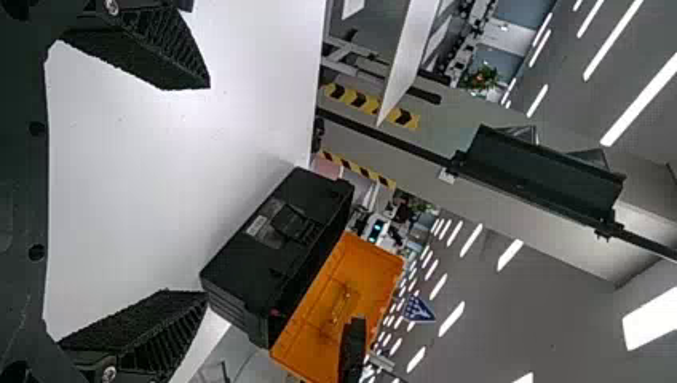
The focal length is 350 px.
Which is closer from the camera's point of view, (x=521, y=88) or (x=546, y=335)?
(x=546, y=335)

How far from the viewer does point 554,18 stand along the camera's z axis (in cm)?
993.6

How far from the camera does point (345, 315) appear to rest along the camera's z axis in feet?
2.605

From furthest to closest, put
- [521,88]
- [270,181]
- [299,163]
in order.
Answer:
1. [521,88]
2. [299,163]
3. [270,181]

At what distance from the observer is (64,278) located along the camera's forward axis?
0.351 meters

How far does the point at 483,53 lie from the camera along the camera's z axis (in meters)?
11.212

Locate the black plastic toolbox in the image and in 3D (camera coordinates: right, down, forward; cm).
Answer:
(240, 270), at (-17.1, 14.1, 60.3)

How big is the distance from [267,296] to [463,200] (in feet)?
8.188

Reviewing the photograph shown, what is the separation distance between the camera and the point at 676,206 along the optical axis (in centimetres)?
232.9

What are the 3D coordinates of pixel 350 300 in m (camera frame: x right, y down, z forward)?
(0.028, 0.262, 0.817)

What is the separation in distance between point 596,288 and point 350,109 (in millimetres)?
2647

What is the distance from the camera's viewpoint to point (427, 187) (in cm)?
287.8

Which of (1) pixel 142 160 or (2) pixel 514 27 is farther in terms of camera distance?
(2) pixel 514 27

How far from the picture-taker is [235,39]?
17.19 inches

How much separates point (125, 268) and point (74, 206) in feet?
0.428

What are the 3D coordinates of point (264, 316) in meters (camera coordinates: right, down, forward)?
(-0.119, 0.203, 0.551)

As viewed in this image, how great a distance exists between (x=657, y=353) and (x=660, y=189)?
111.1 centimetres

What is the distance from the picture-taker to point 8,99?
10.4 centimetres
